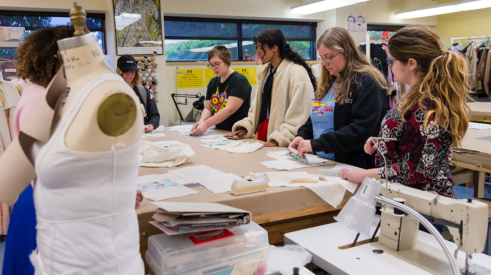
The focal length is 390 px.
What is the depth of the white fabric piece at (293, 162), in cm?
216.4
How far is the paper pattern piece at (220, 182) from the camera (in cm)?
172.8
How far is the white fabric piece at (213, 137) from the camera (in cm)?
317.2
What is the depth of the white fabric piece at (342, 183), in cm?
179.5
